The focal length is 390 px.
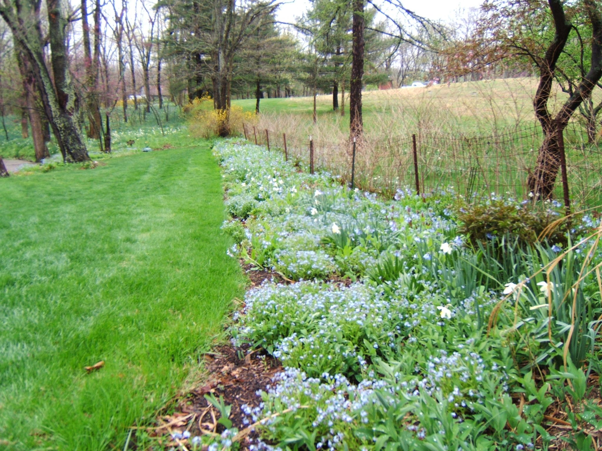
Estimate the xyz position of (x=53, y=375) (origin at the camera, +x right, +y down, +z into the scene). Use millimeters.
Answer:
(-1424, 865, 2225)

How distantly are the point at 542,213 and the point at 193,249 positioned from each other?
345 centimetres

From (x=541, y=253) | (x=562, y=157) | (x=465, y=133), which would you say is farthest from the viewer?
(x=465, y=133)

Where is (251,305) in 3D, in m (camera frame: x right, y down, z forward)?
(-0.37, 0.60, 2.91)

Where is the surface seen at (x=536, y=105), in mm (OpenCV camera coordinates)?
(3423, -1745, 5621)

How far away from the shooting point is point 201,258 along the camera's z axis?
4.16 m

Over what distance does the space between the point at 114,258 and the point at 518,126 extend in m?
5.29

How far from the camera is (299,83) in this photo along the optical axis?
1272 inches

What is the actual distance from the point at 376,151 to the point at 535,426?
213 inches

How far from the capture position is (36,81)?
46.0ft

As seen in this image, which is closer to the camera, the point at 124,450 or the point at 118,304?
the point at 124,450

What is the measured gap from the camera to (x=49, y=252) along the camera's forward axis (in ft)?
13.9

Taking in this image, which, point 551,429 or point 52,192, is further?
point 52,192

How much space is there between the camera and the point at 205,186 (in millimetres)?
8359

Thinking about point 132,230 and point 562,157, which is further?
point 132,230

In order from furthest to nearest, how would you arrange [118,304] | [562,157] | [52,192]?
[52,192]
[562,157]
[118,304]

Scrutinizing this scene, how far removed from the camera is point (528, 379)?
72.0 inches

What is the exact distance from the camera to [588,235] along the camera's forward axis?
2.95 m

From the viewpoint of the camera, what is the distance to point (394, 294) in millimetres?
2855

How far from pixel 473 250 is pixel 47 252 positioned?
169 inches

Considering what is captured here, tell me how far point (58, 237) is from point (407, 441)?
15.6 ft

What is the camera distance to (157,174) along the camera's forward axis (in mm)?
10312

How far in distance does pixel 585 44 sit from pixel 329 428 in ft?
28.4
